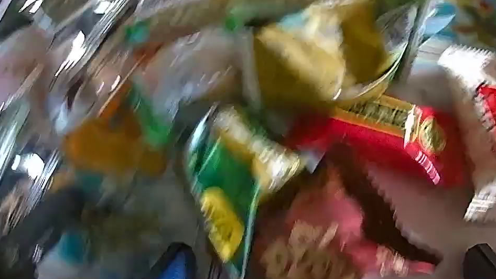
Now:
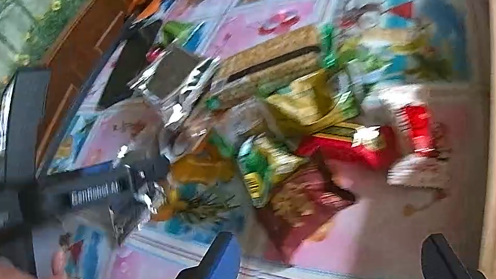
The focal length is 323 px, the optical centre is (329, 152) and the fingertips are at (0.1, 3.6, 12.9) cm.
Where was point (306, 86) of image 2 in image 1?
[332, 20]
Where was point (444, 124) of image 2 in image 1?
out of view
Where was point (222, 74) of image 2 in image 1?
out of view
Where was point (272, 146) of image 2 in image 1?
[250, 133]
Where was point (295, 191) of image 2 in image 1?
[314, 243]
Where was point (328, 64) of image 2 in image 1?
out of view
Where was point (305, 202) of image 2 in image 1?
[335, 267]
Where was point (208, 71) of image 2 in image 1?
out of view
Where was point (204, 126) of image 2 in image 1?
[119, 72]
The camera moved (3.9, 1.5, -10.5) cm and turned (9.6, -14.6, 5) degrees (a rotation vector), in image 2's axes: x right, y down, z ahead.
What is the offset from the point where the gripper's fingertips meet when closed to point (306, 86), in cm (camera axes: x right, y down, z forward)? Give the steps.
In image 1: (332, 20)
Lens distortion: small
With the camera's turn undone = (332, 20) rotated by (-9.6, 14.6, -5) degrees = (405, 74)
Parallax in x = 405 − 306 = 99 px
Pixels from centre = 405 − 329 = 76 px
Depth = (focal length × move right − pixels from centre × move ahead) / parallax = (323 × 3.9 − 76 × (-10.5)) / 99 = (1259.7 − (-798)) / 99 = 2057.7 / 99 = 20.8 cm
Right of the camera = (x − centre x) × depth / focal length = (306 − 329) × 20.8 / 323 = -1.5 cm
Down from the camera = (y − centre y) × depth / focal length = (86 − 152) × 20.8 / 323 = -4.3 cm
From the fingertips = (right, down, depth) − fingertips = (-1.5, -4.3, 20.8) − (0.1, 3.6, 12.9) = (-1.6, -7.9, 7.9) cm
Between the fingers? no
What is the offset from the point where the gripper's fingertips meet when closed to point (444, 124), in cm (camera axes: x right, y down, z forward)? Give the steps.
In image 1: out of view, so can't triangulate
Depth by eye ≈ 21.1 cm
Right of the camera ≈ 7.9 cm
Down from the camera ≈ -1.9 cm
From the fingertips = (right, down, depth) − fingertips = (7.9, -1.9, 21.1) − (0.1, 3.6, 12.9) = (7.8, -5.5, 8.2) cm
Between the fingers? no
